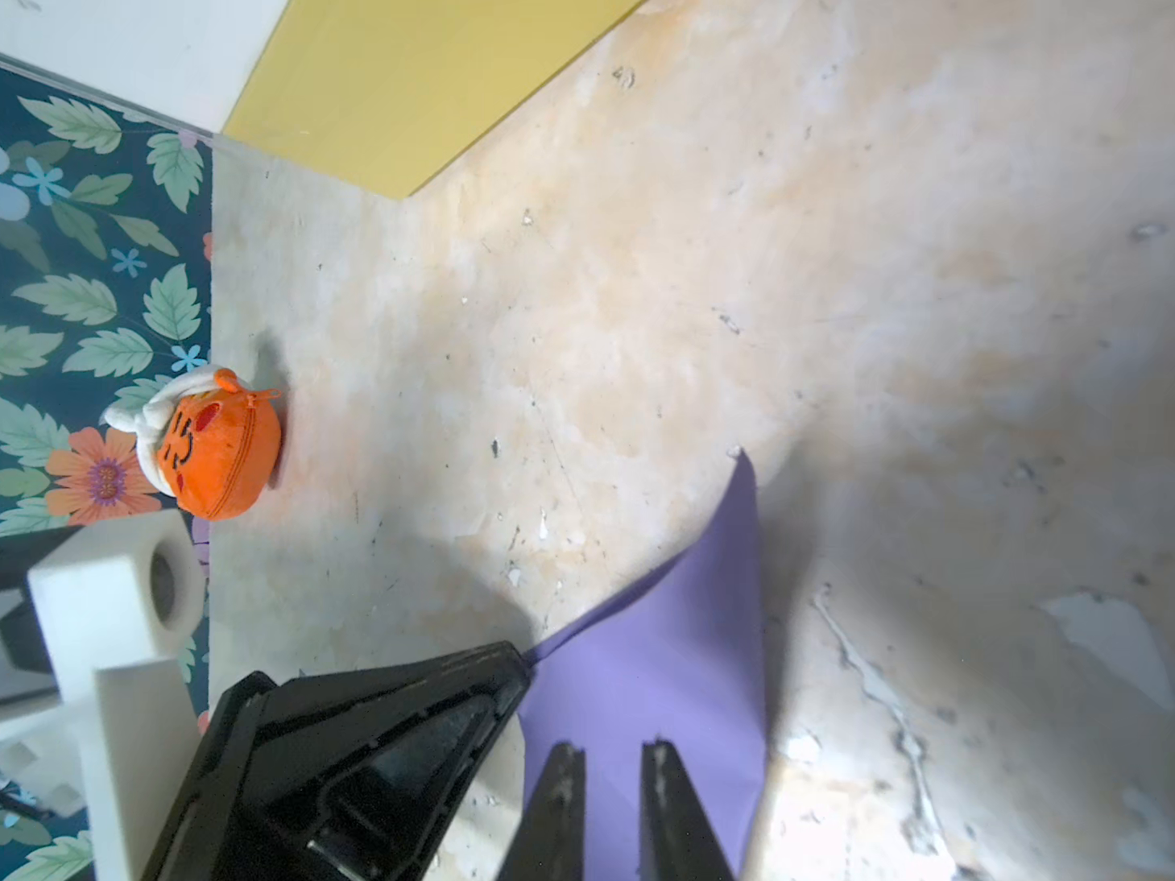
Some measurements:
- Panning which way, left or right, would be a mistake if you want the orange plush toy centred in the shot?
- right
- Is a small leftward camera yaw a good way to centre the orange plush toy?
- yes
